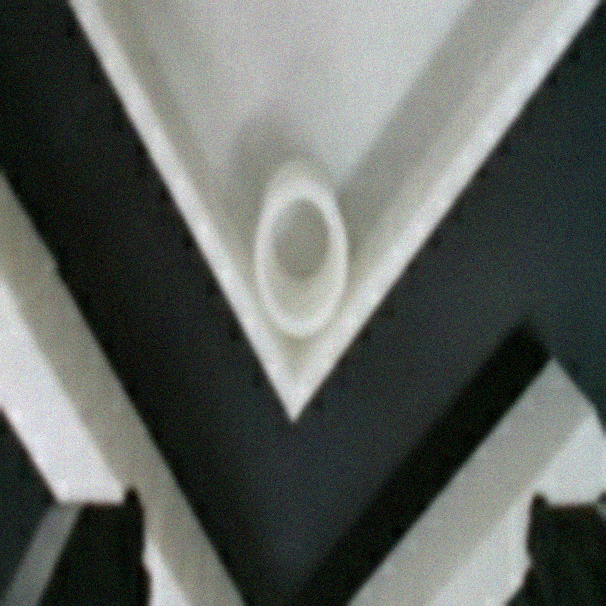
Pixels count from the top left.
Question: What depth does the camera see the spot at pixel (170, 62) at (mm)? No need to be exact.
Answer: 171 millimeters

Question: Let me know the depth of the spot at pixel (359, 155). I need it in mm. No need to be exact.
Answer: 180 millimeters

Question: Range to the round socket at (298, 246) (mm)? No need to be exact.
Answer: 185 millimeters

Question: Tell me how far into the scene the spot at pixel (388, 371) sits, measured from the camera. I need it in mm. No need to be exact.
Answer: 199 millimeters

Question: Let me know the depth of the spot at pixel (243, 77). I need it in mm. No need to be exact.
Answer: 173 millimeters

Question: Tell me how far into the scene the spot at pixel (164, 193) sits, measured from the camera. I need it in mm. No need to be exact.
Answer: 181 millimeters

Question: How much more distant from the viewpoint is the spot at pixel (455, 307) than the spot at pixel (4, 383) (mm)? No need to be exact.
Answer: 31 millimeters

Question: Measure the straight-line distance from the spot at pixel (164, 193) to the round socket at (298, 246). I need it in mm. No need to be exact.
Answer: 54 millimeters

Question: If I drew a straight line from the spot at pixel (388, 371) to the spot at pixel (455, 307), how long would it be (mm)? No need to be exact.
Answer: 32 millimeters

